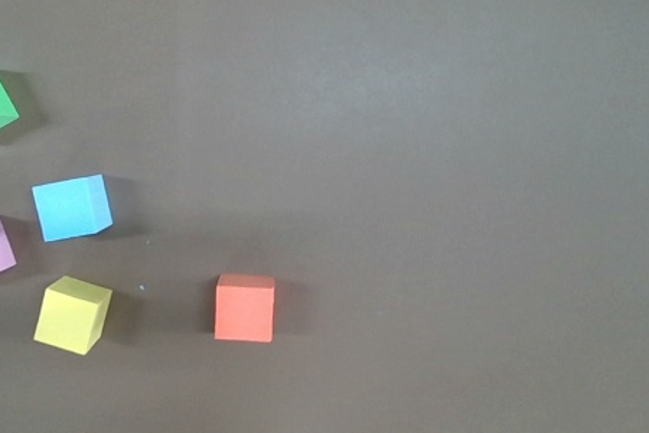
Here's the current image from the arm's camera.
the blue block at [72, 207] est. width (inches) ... 2.8
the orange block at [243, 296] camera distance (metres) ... 0.598
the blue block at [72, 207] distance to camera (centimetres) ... 58.7
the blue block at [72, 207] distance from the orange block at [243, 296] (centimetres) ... 20.3
